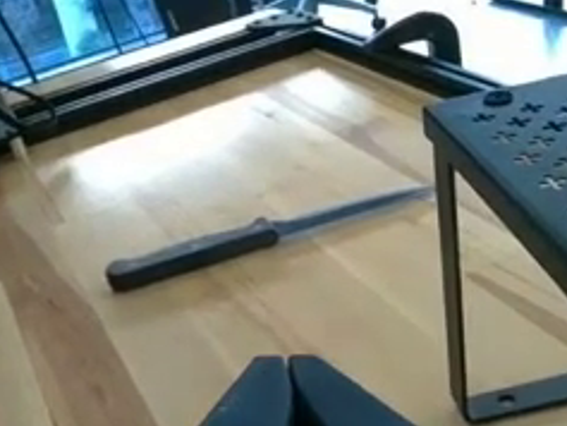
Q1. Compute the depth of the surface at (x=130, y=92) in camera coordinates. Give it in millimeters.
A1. around 734 mm

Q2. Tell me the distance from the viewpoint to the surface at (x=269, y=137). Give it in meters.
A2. around 0.624 m

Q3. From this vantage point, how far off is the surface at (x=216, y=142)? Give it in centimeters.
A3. around 63.2 cm

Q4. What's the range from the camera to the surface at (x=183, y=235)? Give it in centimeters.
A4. around 50.4 cm

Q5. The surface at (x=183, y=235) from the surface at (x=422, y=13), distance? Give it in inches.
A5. around 13.0 in

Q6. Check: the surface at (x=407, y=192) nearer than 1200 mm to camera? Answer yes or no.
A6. yes

